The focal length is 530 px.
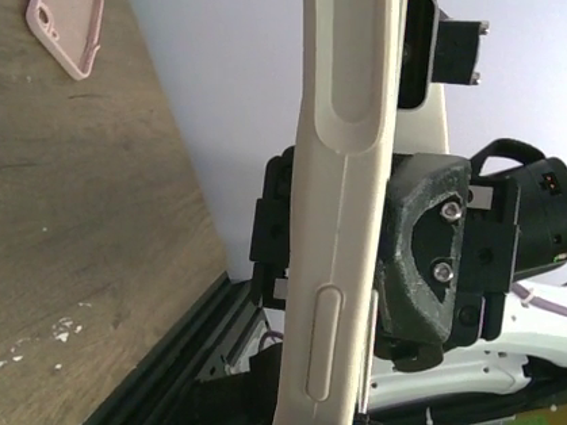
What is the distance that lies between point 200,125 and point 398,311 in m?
0.675

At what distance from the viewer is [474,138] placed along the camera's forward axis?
2.395 feet

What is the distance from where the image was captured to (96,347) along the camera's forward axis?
43.7 cm

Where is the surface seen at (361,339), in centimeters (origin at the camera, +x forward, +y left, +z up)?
(7.6, -1.1, -1.9)

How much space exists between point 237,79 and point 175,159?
15.7cm

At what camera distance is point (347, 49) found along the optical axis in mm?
68

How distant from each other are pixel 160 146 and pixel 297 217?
24.78 inches

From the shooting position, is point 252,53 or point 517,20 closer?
point 517,20

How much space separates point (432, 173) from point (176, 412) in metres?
0.413

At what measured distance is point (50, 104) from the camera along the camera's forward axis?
19.23 inches

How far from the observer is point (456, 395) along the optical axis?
78.7 centimetres

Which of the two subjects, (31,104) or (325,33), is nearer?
(325,33)

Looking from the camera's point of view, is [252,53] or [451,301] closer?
[451,301]

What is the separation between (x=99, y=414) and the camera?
1.355ft

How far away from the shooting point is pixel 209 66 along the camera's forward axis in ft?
2.566

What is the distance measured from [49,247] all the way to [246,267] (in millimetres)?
434

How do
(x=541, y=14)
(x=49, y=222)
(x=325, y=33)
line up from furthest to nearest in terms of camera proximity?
(x=541, y=14) > (x=49, y=222) > (x=325, y=33)

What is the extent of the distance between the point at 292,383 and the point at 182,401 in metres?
0.471

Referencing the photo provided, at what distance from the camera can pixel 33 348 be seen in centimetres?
37.1

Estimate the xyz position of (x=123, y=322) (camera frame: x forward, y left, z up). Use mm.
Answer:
(484, 146, -102)

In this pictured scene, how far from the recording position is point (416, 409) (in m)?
0.809

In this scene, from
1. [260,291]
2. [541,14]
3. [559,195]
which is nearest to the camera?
[260,291]

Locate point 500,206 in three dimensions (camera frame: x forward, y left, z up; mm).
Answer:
(204, -85, 2)
